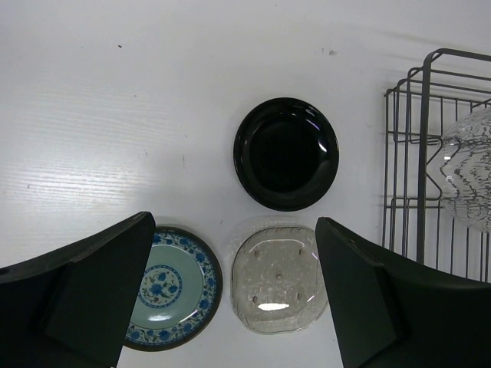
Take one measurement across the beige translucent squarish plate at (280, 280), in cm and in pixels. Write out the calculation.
Real span ≈ 14.9 cm
Edges: (264, 228), (286, 331)
Span in pixels = √((286 - 264)² + (331 - 228)²) = 105 px
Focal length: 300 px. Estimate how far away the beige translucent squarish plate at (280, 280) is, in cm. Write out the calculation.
Depth = focal length × real span / span in pixels = 300 × 14.9 / 105 = 42.6 cm
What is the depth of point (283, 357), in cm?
41.8
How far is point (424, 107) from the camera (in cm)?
34.2
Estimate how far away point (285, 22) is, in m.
0.41
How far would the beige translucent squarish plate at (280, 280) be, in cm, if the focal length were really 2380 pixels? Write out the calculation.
Depth = focal length × real span / span in pixels = 2380 × 14.9 / 105 = 337.7 cm
